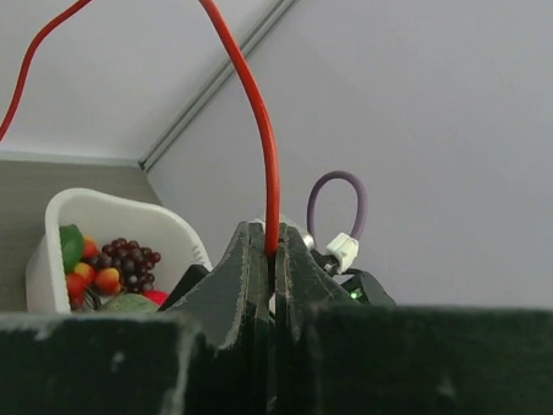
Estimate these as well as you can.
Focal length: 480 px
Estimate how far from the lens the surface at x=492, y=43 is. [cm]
79.8 cm
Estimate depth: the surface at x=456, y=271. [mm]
841 mm
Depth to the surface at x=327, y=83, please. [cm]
95.7 cm
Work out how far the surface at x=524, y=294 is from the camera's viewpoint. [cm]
78.8 cm
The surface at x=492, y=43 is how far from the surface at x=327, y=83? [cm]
31.2 cm
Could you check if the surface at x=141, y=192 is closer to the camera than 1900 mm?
yes
